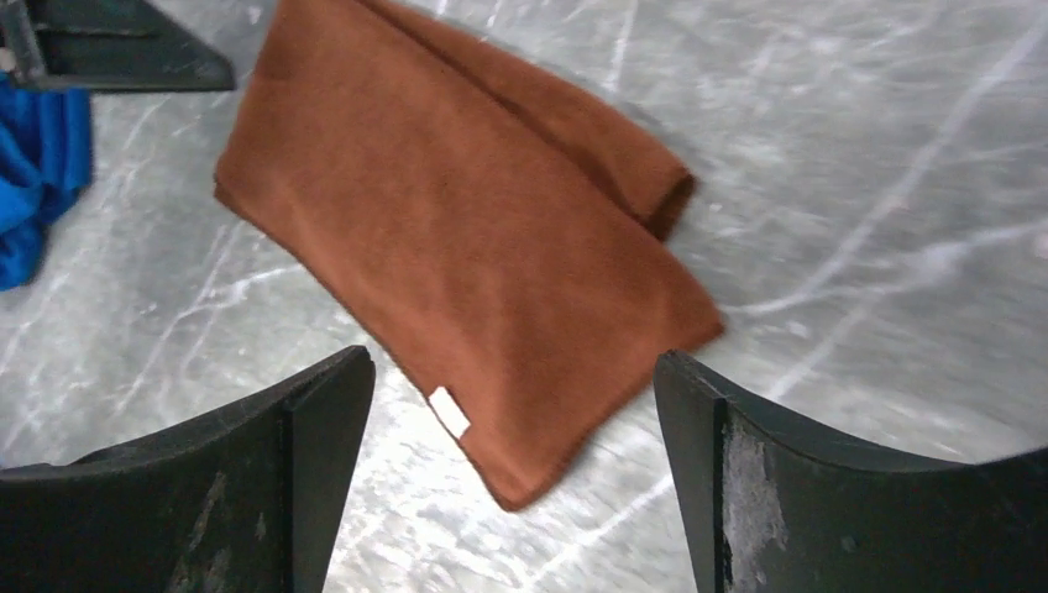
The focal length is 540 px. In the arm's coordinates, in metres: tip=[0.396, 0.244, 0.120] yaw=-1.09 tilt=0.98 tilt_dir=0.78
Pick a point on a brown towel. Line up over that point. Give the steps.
Brown towel: pixel (464, 192)
Where the gripper would land: (613, 345)
Offset right in the image: about -0.074 m
Offset up in the image: about 0.076 m
Image right, in the arm's axes = (cos(yaw), sin(yaw)) = (cos(-1.09), sin(-1.09)) = (0.462, -0.887)
Image up, in the arm's axes = (-sin(yaw), cos(yaw)) = (0.887, 0.462)
Move = offset right * image right + offset up * image up = -0.074 * (0.462, -0.887) + 0.076 * (0.887, 0.462) = (0.033, 0.101) m
New position = tip + move = (0.396, 0.244) + (0.033, 0.101) = (0.429, 0.345) m
Length of the move = sqrt(0.033^2 + 0.101^2) = 0.106 m
Lined up before moving (within 0.02 m)? 0.106 >= 0.02, so no
